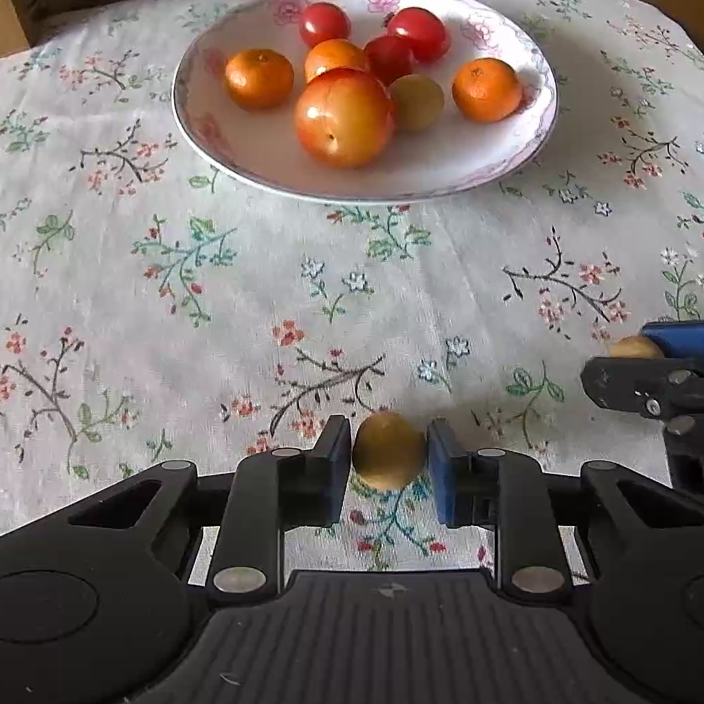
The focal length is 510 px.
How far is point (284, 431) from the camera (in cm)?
17.4
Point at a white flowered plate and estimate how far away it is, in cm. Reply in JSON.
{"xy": [459, 154], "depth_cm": 22.4}
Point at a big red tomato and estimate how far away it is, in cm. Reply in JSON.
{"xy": [428, 38], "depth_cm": 24.1}
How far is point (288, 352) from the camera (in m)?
0.188
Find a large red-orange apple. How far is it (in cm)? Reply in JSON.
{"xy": [342, 111], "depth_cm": 19.0}
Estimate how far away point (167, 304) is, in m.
0.191
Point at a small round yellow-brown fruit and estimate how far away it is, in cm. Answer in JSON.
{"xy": [387, 450], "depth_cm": 14.4}
